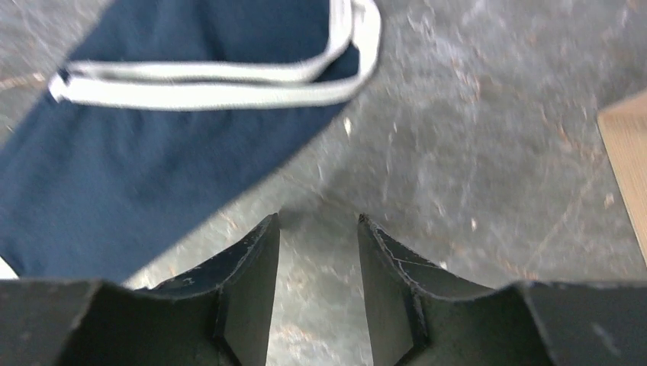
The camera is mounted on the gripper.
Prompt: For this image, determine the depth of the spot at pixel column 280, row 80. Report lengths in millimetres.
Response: Depth: 136 mm.

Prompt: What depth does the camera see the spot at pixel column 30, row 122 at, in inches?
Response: 5.8 in or so.

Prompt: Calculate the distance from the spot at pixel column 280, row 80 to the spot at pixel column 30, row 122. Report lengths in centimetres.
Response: approx 11.7 cm

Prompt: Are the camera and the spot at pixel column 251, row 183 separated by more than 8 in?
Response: no

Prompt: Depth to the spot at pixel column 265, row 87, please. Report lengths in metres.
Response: I'd say 0.136 m.

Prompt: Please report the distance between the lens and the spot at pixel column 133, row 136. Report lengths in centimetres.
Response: I'd estimate 14.6 cm.

